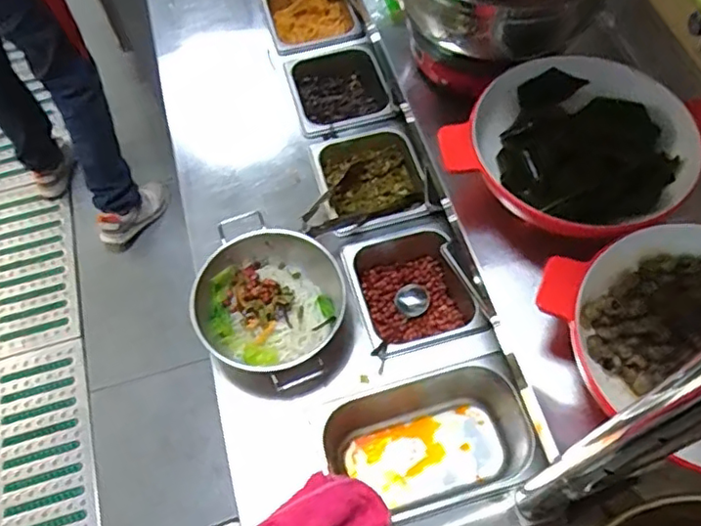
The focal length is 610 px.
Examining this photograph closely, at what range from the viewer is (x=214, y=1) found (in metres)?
1.143

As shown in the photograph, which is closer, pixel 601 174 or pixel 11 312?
pixel 601 174

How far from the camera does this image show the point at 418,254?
2.950ft

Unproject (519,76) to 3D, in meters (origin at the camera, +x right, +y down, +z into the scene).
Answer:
(0.179, -0.197, 0.647)

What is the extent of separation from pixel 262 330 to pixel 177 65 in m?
0.603

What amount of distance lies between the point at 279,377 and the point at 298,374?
0.026 m

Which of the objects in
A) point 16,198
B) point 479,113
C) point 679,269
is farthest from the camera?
point 16,198

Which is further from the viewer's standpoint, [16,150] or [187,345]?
[16,150]

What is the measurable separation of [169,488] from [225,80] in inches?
37.00

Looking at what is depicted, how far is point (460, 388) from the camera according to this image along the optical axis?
2.559 feet

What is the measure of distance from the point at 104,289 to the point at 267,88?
2.404 ft

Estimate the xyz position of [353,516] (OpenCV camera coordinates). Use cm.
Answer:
(0.3, 27.0, 65.1)

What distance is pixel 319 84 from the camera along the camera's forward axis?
1.036m

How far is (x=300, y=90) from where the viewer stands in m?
1.024

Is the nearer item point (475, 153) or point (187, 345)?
point (475, 153)

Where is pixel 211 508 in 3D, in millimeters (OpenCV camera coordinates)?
(-330, 584, 1453)

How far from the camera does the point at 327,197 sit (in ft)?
2.813

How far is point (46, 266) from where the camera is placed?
1732mm

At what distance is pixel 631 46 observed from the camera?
75.0cm

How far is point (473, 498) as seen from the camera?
2.236 ft

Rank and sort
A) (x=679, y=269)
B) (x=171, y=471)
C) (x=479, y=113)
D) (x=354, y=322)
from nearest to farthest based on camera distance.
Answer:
(x=679, y=269), (x=479, y=113), (x=354, y=322), (x=171, y=471)

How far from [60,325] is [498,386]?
1.278m

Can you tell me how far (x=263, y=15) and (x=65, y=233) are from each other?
100.8cm
